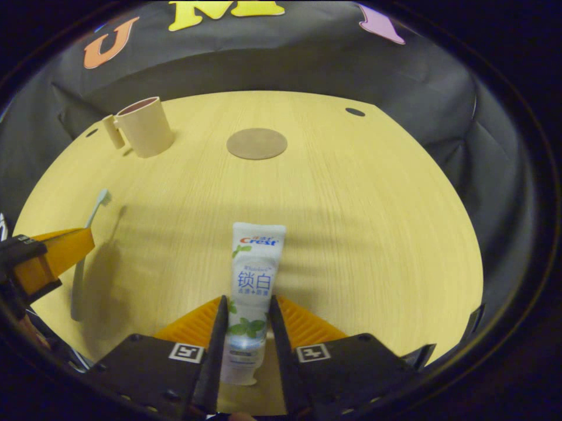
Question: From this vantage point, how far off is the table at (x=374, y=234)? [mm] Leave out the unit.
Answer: 176

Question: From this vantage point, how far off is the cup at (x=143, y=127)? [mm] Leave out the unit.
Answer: 180

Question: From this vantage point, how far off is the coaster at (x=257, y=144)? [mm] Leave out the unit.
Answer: 247

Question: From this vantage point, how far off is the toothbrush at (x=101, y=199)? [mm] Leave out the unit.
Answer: 131

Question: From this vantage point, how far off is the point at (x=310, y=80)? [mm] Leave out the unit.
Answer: 412

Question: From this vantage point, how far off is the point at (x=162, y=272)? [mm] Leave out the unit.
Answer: 132

